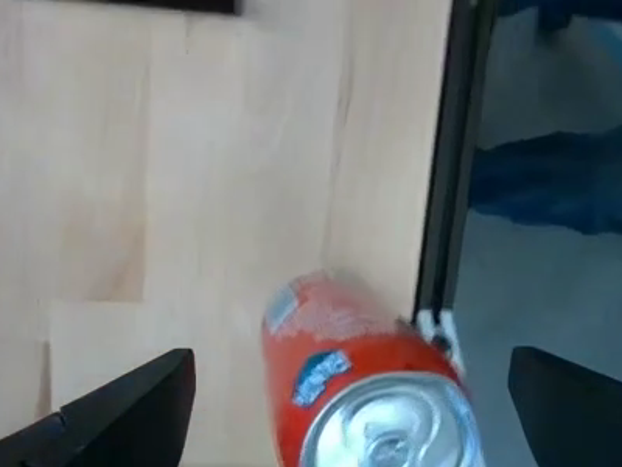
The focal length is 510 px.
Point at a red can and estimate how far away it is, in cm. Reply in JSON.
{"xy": [375, 430], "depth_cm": 14.8}
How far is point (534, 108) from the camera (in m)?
1.053
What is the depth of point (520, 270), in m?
1.170
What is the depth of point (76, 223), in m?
0.238
